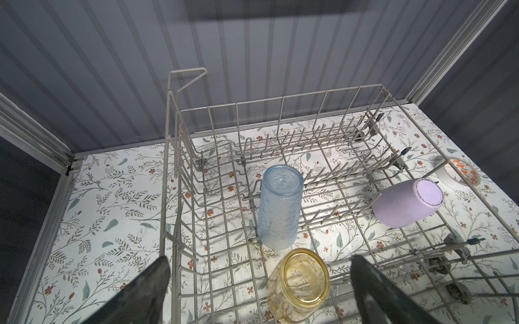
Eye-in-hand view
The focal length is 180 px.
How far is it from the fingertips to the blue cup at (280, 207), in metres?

0.192

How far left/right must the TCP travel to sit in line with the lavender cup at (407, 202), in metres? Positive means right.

0.270

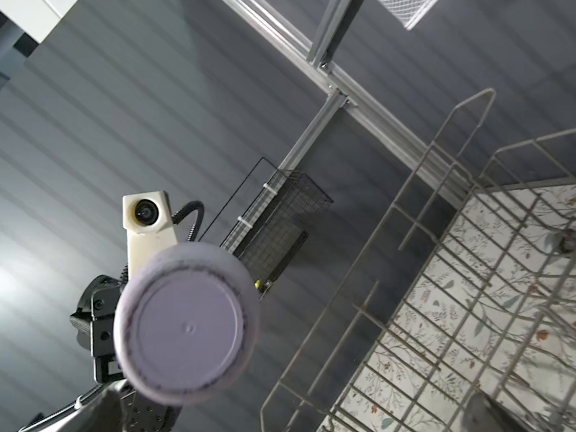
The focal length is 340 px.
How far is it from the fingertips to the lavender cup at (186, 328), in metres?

0.050

